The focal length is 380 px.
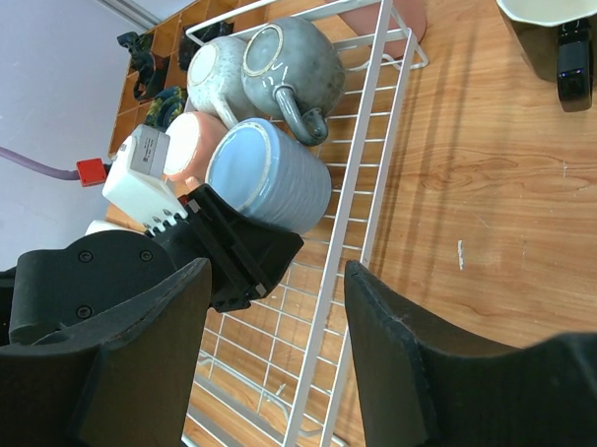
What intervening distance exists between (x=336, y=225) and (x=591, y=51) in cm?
19.4

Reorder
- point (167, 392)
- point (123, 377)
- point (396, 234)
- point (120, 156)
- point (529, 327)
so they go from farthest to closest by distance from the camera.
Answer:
1. point (396, 234)
2. point (529, 327)
3. point (120, 156)
4. point (167, 392)
5. point (123, 377)

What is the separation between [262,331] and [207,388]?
0.283 ft

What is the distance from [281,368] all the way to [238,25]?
18.89 inches

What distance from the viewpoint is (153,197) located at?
264mm

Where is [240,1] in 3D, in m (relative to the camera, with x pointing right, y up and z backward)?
(-0.087, 0.334, -0.567)

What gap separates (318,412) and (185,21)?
0.669 meters

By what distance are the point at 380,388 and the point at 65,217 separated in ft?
2.839

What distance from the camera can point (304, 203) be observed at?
0.355 meters

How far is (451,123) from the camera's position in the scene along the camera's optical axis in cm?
36.8

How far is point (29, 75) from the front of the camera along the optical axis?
718 millimetres

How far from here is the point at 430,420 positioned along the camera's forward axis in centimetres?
6.3

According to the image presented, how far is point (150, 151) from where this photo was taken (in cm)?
26.4

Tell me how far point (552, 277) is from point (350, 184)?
169 millimetres

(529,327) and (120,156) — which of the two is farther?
(529,327)

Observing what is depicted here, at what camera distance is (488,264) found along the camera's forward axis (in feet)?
1.055

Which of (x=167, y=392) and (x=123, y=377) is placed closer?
(x=123, y=377)

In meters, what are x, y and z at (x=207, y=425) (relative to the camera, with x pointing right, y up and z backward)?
(-0.080, -0.178, -0.335)

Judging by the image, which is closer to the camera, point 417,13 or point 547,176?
point 547,176

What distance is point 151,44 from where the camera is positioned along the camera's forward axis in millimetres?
729

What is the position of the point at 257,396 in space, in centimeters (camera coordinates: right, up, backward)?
(-4.7, -20.0, -44.3)

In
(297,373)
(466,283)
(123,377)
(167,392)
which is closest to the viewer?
(123,377)

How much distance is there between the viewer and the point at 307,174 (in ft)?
1.153
